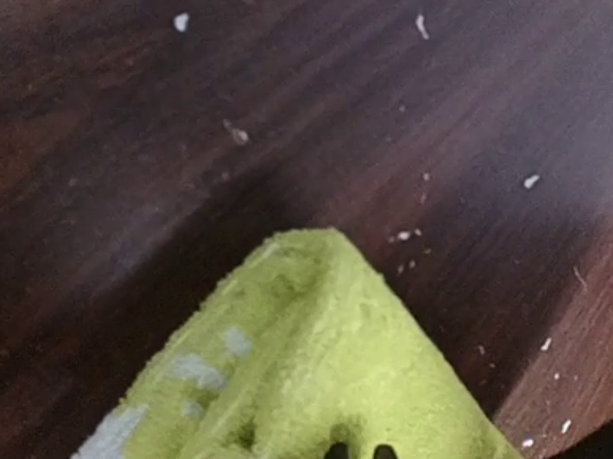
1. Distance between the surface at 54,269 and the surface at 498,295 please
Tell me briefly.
About 13.0 cm, straight-line.
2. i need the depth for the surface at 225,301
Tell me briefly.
Around 10.2 cm.
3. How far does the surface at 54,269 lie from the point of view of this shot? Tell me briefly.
Maybe 8.8 cm.
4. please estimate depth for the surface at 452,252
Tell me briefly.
The depth is 14.7 cm.
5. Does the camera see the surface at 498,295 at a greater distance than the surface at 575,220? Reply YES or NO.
NO
